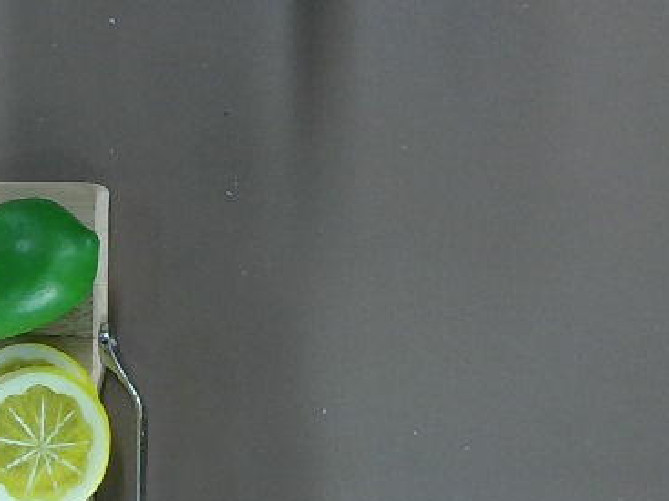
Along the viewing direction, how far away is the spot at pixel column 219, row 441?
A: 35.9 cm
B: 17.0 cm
A: 35.9 cm
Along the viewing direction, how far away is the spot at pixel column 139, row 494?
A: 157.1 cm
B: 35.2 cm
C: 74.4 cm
B: 35.2 cm
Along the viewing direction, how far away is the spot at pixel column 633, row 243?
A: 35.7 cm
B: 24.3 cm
A: 35.7 cm
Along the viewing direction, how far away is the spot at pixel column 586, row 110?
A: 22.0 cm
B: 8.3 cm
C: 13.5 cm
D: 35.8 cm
D: 35.8 cm
